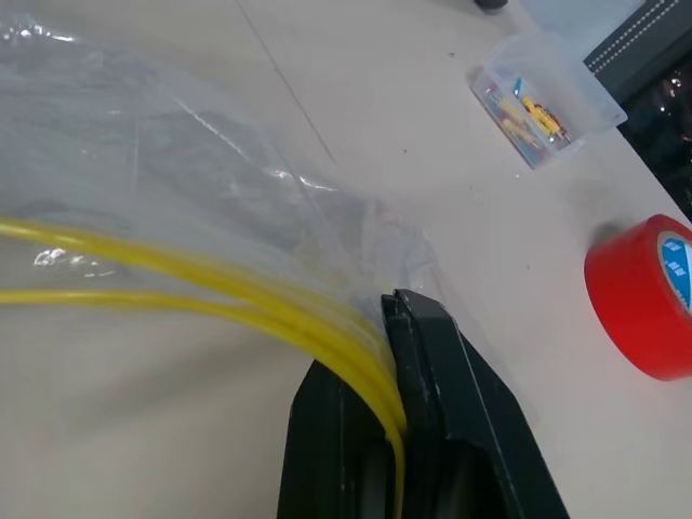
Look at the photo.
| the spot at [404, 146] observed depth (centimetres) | 27.2 |
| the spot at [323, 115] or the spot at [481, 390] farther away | spot at [323, 115] |
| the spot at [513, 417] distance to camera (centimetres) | 6.1 |
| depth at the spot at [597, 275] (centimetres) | 30.0 |
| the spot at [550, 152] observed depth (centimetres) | 32.6 |
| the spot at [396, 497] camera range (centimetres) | 6.0 |
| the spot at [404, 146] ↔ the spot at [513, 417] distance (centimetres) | 23.2 |
